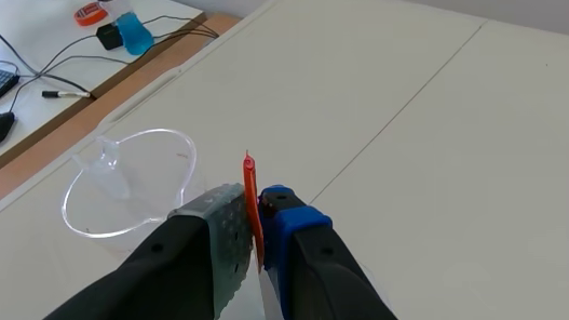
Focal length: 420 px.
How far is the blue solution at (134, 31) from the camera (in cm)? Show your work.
Actual size ≈ 6.0 cm
Edges: (123, 41), (143, 25)
Size in the image = √((143 - 123)² + (41 - 25)²) = 26 px
Distance = focal length × actual size / size in the image = 420 × 6.0 / 26 = 96.9 cm
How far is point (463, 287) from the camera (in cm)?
27.0
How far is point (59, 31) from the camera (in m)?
1.157
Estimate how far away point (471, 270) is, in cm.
27.6
